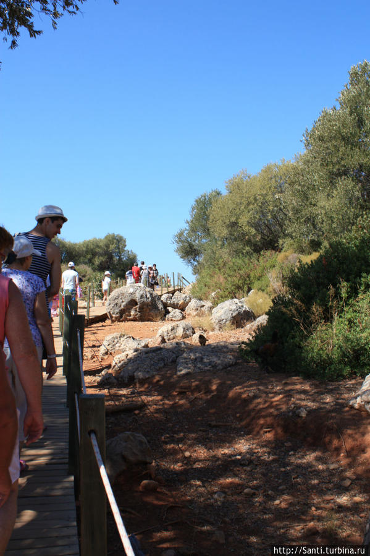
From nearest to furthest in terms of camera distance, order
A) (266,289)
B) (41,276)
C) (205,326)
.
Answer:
(41,276), (205,326), (266,289)

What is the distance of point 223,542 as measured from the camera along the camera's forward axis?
143 inches

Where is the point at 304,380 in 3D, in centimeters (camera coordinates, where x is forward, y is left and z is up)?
(671, -173, -148)

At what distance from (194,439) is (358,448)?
196cm

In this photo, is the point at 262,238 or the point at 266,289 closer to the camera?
the point at 266,289

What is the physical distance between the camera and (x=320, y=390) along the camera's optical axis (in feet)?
20.4

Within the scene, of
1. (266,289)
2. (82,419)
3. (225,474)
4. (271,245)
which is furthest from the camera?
(271,245)

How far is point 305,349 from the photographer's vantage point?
702 centimetres

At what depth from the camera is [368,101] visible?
18.5 meters

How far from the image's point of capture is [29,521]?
279 centimetres

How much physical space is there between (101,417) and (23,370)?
385mm

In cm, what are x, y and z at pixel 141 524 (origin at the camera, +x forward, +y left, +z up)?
(366, 34, -194)

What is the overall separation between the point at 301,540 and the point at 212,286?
58.4 ft

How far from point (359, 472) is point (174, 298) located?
18320 mm

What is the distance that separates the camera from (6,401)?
1534 mm

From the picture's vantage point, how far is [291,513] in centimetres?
415

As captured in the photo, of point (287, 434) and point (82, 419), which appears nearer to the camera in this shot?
point (82, 419)

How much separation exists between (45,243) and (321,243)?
710 inches

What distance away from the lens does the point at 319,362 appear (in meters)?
6.82

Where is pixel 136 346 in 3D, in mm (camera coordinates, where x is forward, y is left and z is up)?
(10562, 1095, -1544)

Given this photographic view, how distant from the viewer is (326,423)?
5.33 metres

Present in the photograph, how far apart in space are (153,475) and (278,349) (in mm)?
3468

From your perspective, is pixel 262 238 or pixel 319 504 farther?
pixel 262 238
